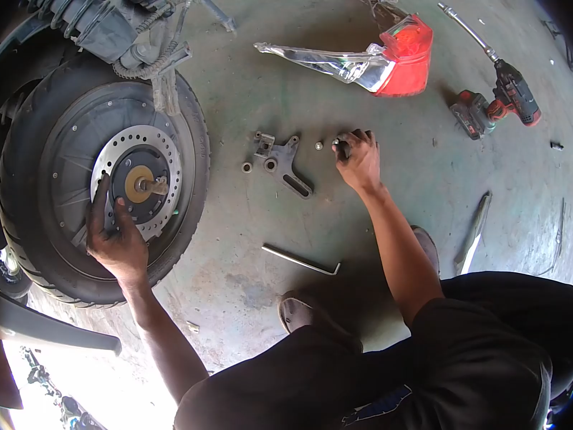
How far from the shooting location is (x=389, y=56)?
283 millimetres

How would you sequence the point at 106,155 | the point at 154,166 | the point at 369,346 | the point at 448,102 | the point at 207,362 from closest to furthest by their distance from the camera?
the point at 106,155 → the point at 154,166 → the point at 448,102 → the point at 369,346 → the point at 207,362

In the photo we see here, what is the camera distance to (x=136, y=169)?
261 millimetres

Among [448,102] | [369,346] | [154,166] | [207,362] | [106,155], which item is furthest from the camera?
[207,362]

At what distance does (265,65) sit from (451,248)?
0.621 metres

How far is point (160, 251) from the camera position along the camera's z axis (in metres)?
0.373

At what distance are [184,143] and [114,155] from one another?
0.598 ft

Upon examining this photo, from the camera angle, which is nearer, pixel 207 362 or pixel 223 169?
pixel 223 169

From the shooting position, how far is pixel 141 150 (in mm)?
260

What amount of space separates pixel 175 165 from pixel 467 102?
1.948ft

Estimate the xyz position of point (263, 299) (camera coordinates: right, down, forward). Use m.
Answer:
(-0.054, 0.204, 0.512)

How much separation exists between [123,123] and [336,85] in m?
0.420

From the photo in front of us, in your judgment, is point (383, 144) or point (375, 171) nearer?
point (375, 171)

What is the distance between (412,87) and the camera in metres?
0.347

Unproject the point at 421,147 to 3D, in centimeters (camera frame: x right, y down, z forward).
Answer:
(30.1, -15.2, 41.0)

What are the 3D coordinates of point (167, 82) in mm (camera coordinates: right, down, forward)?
(-155, -178, 223)

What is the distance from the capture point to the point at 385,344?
0.479 meters

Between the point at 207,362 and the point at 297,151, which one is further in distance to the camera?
the point at 207,362

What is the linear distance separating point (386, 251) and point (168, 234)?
40.2 cm

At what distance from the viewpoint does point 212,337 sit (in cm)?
55.0

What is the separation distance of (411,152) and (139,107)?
1.740 feet

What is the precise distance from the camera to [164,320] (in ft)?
0.851

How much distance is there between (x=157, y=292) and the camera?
55.8cm
